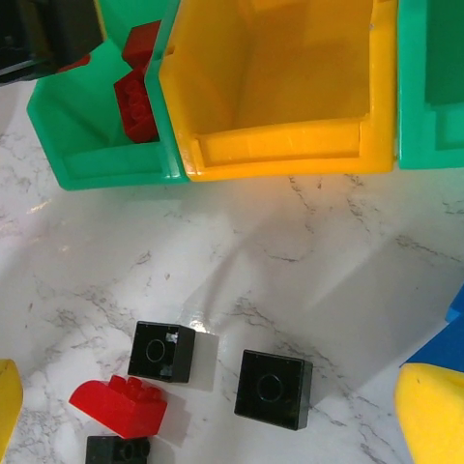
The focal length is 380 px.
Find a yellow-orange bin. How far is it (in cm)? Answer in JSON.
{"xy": [279, 86], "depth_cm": 26.9}
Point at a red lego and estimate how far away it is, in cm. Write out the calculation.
Position in the image: (127, 406)
Opposite edges: (91, 381), (159, 426)
Size in pixels = √((159 - 91)² + (426 - 381)²) = 82 px
Actual size ≈ 4.8 cm
Depth = focal length × actual size / size in pixels = 380 × 4.8 / 82 = 22.2 cm
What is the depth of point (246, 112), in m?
0.274
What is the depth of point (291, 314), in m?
0.214
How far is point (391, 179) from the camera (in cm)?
21.5
